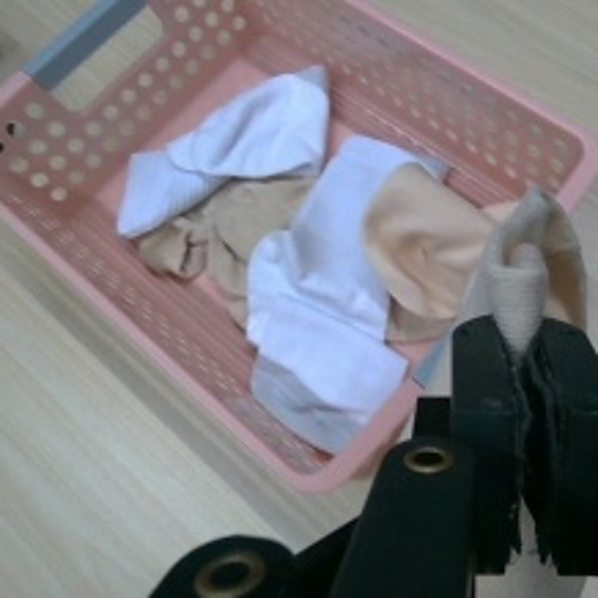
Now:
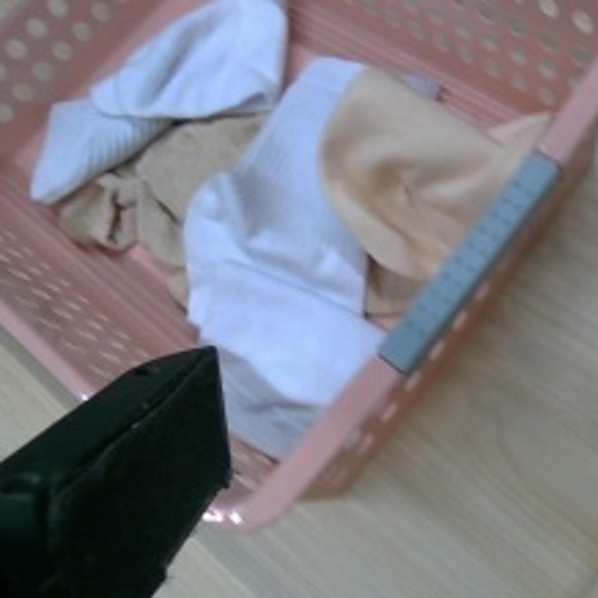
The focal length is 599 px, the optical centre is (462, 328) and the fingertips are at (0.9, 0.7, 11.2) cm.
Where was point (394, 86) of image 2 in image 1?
[422, 179]
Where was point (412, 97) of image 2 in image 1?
[435, 188]
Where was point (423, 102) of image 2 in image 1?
[442, 192]
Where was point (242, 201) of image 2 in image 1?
[298, 252]
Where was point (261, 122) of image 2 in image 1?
[308, 185]
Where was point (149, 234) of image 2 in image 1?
[216, 268]
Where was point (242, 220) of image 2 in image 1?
[297, 266]
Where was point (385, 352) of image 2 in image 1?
[414, 375]
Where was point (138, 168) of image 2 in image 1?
[205, 214]
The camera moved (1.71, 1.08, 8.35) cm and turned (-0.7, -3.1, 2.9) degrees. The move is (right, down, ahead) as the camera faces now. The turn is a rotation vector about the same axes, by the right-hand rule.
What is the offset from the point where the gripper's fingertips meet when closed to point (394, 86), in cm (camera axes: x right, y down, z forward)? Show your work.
Match in image 1: (422, 179)
Lens distortion: small
With the camera's turn undone = (422, 179) rotated by (0.7, 3.1, -2.9) degrees = (447, 173)
Shift in y = 173 - 86 = 87 px
Pixels from centre = 173 - 328 = -155 px
Depth = (focal length × move down - pixels from centre × move ahead) / shift = (599 × 1.08 - (-155) × 8.35) / 87 = (646.92 - (-1294.25)) / 87 = 1941.17 / 87 = 22.3 cm
Right of the camera = (x - centre x) × depth / focal length = (394 - 462) × 22.3 / 599 = -2.5 cm
Down from the camera = (y - centre y) × depth / focal length = (86 - 328) × 22.3 / 599 = -9.0 cm
Offset = (right, down, depth) - fingertips = (-2.5, -9.0, 22.3) - (0.9, 0.7, 11.2) = (-3.4, -9.7, 11.1) cm
Between the fingers? no
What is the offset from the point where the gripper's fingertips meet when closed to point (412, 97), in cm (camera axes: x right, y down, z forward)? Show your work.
Match in image 1: (435, 188)
Lens distortion: small
With the camera's turn undone = (435, 188) rotated by (0.7, 3.1, -2.9) degrees = (460, 181)
Shift in y = 181 - 97 = 84 px
Pixels from centre = 181 - 328 = -147 px
Depth = (focal length × move down - pixels from centre × move ahead) / shift = (599 × 1.08 - (-147) × 8.35) / 84 = (646.92 - (-1227.45)) / 84 = 1874.37 / 84 = 22.3 cm
Right of the camera = (x - centre x) × depth / focal length = (412 - 462) × 22.3 / 599 = -1.9 cm
Down from the camera = (y - centre y) × depth / focal length = (97 - 328) × 22.3 / 599 = -8.6 cm
Offset = (right, down, depth) - fingertips = (-1.9, -8.6, 22.3) - (0.9, 0.7, 11.2) = (-2.8, -9.3, 11.1) cm
Between the fingers? no
